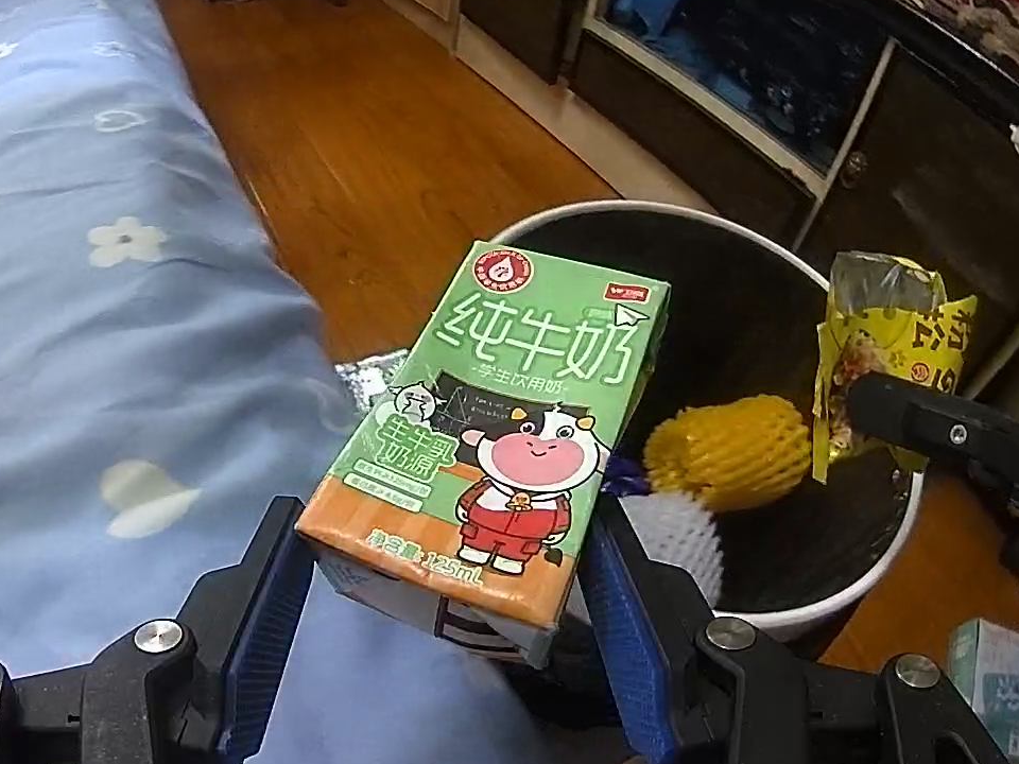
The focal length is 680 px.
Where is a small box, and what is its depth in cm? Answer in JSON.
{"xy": [450, 515], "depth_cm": 10.1}
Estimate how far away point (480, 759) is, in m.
0.181
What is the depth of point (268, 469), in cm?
23.7
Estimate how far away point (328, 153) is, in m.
1.210
